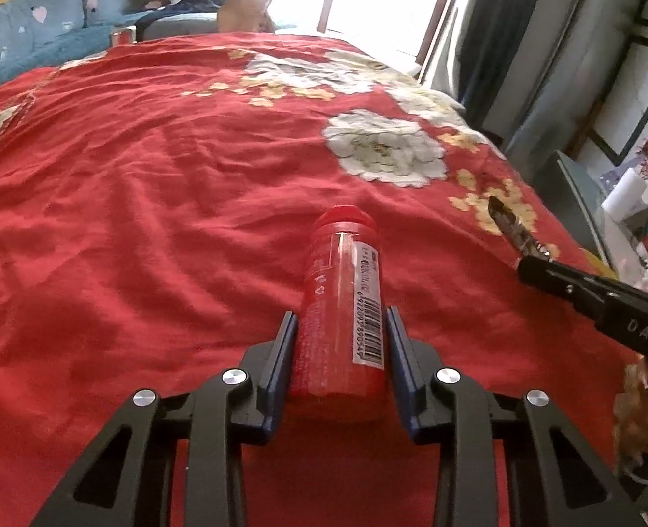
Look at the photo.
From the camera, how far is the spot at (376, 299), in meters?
0.111 m

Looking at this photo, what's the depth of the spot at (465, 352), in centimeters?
13.8 cm

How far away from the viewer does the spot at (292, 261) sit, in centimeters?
15.2 cm

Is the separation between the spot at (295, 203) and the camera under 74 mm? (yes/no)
No

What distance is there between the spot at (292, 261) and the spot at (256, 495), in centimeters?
10.9 cm

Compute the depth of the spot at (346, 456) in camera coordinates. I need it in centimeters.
9.8 cm

